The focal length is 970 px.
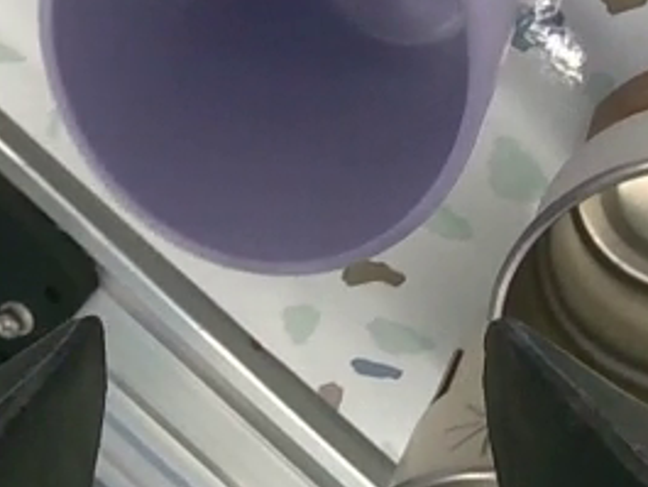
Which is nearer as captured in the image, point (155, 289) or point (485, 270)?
point (485, 270)

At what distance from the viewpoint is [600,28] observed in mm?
237

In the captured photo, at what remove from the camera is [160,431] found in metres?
0.345

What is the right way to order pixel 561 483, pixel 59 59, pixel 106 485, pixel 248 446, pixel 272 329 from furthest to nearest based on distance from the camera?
1. pixel 106 485
2. pixel 248 446
3. pixel 272 329
4. pixel 59 59
5. pixel 561 483

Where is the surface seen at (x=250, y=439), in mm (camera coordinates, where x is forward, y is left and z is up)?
(330, 25, -67)

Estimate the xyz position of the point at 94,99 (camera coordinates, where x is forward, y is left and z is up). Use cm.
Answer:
(17.1, 4.1, 2.6)

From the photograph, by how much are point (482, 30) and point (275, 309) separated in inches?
7.03

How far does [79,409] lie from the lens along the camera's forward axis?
131mm

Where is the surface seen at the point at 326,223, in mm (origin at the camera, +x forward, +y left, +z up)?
(174, 0, 4)

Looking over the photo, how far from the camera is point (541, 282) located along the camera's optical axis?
21.3 cm

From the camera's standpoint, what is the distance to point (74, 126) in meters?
0.169

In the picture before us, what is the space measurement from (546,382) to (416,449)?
4.52 inches

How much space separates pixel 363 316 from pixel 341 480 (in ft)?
0.211

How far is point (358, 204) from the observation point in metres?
0.175

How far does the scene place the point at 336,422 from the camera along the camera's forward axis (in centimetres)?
32.0

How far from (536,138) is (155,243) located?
0.128m

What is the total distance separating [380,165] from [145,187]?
0.145ft

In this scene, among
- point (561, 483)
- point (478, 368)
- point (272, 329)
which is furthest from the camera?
point (272, 329)

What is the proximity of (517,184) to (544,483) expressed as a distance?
6.20 inches

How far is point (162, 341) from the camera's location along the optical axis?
327 mm

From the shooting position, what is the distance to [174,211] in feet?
0.578

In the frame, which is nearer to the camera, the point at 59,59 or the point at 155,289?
the point at 59,59

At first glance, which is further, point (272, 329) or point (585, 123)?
point (272, 329)
